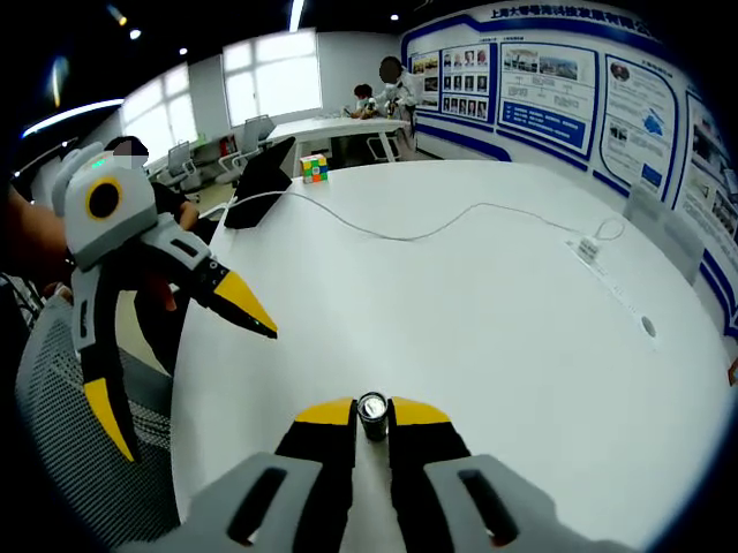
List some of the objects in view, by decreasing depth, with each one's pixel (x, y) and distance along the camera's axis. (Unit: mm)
1. gray mesh chair: [266, 126], 2576 mm
2. gray mesh chair: [232, 158], 2102 mm
3. white table: [310, 129], 1562 mm
4. rubik's cube: [315, 168], 508 mm

